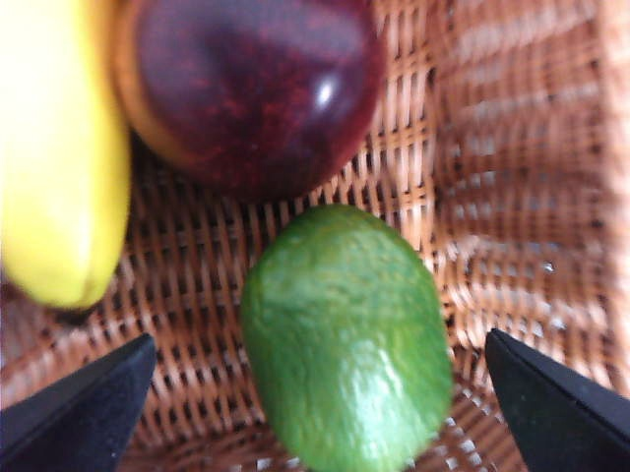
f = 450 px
Estimate how far from the lens the point at (336,440) is. Answer in m.
about 0.101 m
Looking at this photo, what's the depth of the point at (550,186) in m?
about 0.136 m
Please report the distance between the lens and the wicker basket near (522,177). Answer in m.
about 0.143 m
How far back from the lens is the dark maroon fruit near (257,88) in m?
about 0.095 m
what depth is the avocado near (345,335) at
Answer in m.
about 0.101 m
Kindly provide the distance between the wicker basket near (522,177) and the point at (550,186). Answer in m.
about 0.009 m
Is the yellow banana near (59,147) further away from the camera than the point at (581,148)? Yes or no?
no
Give the depth of the point at (449,420) relative to the camera. Answer in m.
about 0.154 m
